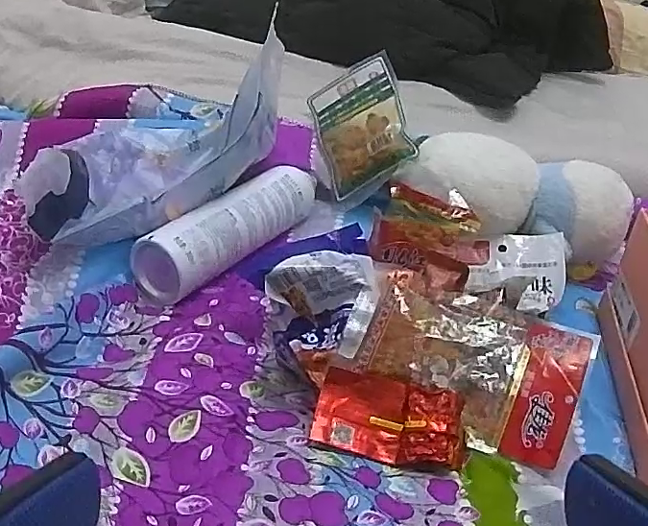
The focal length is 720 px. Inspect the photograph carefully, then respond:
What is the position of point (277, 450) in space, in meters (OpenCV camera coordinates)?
(-0.030, 0.119, 0.447)

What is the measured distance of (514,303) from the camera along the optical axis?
574 mm

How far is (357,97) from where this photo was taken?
0.76 meters

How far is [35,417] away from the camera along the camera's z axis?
432 mm

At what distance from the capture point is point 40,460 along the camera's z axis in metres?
0.41

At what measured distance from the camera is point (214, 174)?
60.0 cm

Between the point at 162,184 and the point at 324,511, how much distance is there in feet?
1.13

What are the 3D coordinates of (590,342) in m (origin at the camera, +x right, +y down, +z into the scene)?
(0.195, 0.057, 0.498)

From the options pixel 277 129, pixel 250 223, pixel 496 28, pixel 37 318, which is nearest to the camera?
pixel 37 318

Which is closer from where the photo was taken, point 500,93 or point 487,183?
point 487,183

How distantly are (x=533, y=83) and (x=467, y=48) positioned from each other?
0.13 metres

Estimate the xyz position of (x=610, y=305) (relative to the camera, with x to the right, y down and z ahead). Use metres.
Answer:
(0.259, 0.037, 0.615)

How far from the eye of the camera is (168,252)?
1.803 feet

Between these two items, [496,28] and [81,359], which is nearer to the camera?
[81,359]

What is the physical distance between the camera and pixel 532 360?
1.626ft

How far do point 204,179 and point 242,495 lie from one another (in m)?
0.28

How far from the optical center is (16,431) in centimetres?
41.8

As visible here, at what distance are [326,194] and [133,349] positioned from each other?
305 mm

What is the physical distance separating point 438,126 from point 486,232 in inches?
10.09

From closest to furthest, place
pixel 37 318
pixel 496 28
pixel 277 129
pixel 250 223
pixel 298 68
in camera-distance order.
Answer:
pixel 37 318, pixel 250 223, pixel 277 129, pixel 298 68, pixel 496 28

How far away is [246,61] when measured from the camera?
35.35 inches

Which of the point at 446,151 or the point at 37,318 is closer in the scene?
the point at 37,318

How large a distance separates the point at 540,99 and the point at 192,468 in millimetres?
808
